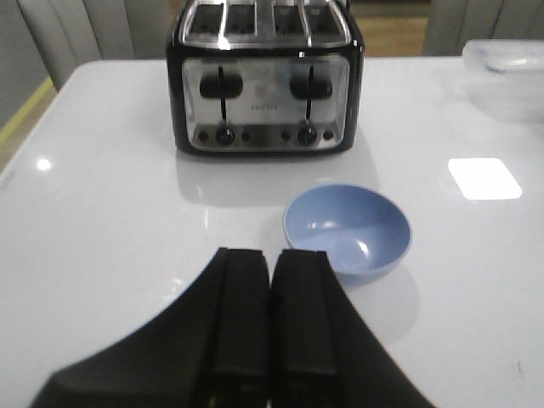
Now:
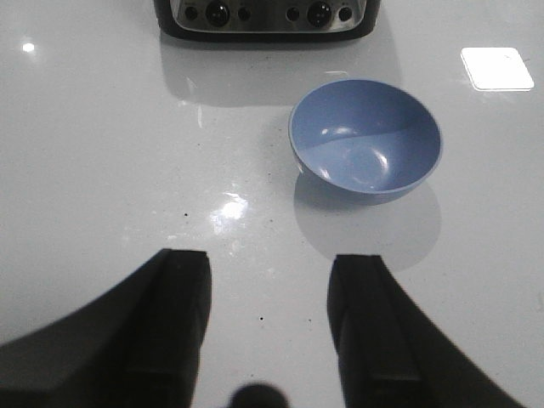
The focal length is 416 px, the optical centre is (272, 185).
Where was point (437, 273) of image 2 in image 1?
[418, 347]
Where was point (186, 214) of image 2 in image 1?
hidden
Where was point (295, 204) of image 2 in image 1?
hidden
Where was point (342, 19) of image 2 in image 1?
[325, 139]
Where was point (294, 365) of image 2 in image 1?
out of view
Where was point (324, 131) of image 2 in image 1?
[313, 225]
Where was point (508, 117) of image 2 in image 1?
[471, 214]
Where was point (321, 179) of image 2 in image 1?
hidden
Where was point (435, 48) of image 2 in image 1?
[405, 160]
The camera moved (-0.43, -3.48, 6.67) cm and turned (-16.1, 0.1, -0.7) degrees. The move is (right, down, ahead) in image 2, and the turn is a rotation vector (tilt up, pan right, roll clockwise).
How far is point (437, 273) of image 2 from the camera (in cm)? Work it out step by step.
Same point in image 1: (418, 347)
Lens distortion: small
Corrected for the turn = (418, 347) rotated by (16.1, -0.1, 0.7) degrees = (407, 224)
Disparity in y = 224 - 273 = -49 px
Pixels from centre = 224 - 185 = 39 px
Depth = (focal length · move down - pixels from centre · move ahead) / disparity = (416 · (-3.48) - 39 · 6.67) / (-49) = (-1447.68 - 260.13) / (-49) = -1707.81 / (-49) = 34.9 cm
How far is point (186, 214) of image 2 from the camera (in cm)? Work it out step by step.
Same point in image 1: hidden, so can't triangulate
Depth by eye ≈ 37.8 cm
